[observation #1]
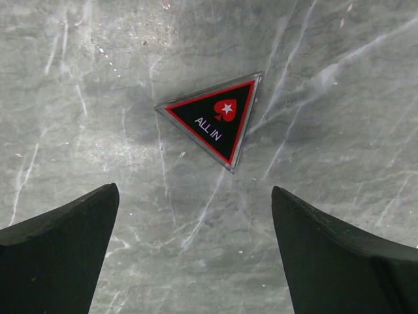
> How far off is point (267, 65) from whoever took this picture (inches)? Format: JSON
{"value_in": 7.0}
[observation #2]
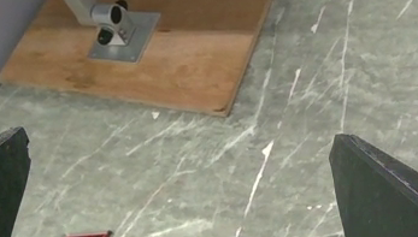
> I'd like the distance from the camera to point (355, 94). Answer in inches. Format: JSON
{"value_in": 25.5}
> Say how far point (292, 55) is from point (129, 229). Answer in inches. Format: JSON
{"value_in": 12.3}
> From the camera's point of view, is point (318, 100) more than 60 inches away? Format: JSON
{"value": false}
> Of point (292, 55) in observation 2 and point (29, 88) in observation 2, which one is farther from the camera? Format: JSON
{"value": "point (29, 88) in observation 2"}
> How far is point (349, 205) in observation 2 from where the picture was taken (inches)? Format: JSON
{"value_in": 5.3}
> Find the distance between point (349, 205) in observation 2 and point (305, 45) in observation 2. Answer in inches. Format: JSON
{"value_in": 23.7}
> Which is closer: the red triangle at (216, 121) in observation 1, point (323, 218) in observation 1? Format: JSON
{"value": "point (323, 218) in observation 1"}
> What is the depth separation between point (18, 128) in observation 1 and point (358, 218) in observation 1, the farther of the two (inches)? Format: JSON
{"value_in": 1.5}
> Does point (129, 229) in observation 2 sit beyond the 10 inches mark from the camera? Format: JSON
{"value": true}
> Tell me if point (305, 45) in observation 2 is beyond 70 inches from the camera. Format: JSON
{"value": false}
